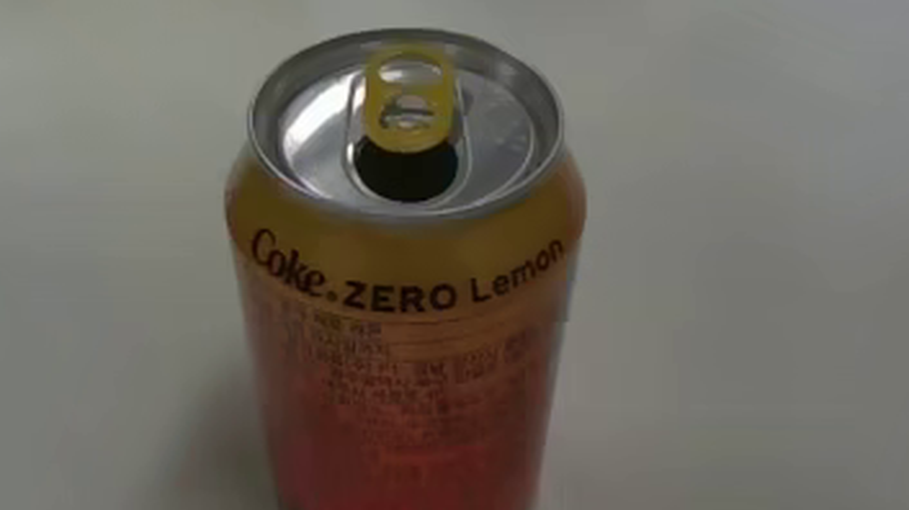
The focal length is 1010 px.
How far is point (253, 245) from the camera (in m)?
0.172
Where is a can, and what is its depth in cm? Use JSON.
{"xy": [405, 256], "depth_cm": 16.2}
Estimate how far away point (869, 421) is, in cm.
29.0
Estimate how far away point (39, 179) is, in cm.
34.7
